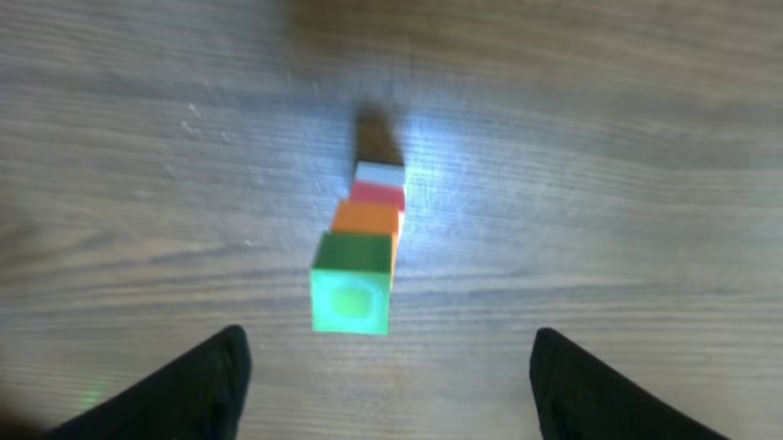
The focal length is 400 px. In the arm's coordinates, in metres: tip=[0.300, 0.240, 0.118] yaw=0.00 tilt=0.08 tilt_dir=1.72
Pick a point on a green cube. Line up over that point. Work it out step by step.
Green cube: pixel (351, 264)
Going straight down, the gripper lands at: (394, 257)
Offset right in the image ≈ -0.014 m
Offset up in the image ≈ -0.001 m
Image right, in the arm's axes = (cos(yaw), sin(yaw)) = (cos(0.00), sin(0.00)) = (1.000, 0.000)
Image up, in the arm's axes = (-sin(yaw), cos(yaw)) = (0.000, 1.000)
Move = offset right × image right + offset up × image up = -0.014 × (1.000, 0.000) + (-0.001) × (0.000, 1.000) = (-0.014, -0.001) m
Target = tip + move = (0.300, 0.240) + (-0.014, -0.001) = (0.286, 0.239) m
Distance to move = √((-0.014)² + (-0.001)²) = 0.014 m
Lined up to begin with (within 0.02 m)? 0.014 < 0.02, so yes
